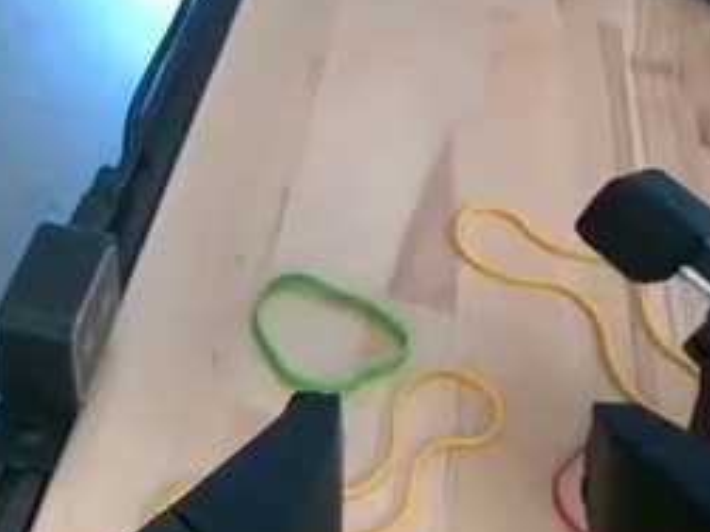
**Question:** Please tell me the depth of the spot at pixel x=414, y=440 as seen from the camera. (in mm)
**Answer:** 351 mm

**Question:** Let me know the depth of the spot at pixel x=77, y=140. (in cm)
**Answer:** 151.1 cm

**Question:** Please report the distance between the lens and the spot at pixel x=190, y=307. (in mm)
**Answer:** 363 mm

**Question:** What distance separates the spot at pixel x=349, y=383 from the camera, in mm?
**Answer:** 359 mm

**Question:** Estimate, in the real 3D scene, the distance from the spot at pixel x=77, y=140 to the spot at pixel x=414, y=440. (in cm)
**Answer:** 128.2 cm

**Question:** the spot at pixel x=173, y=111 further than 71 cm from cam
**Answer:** no

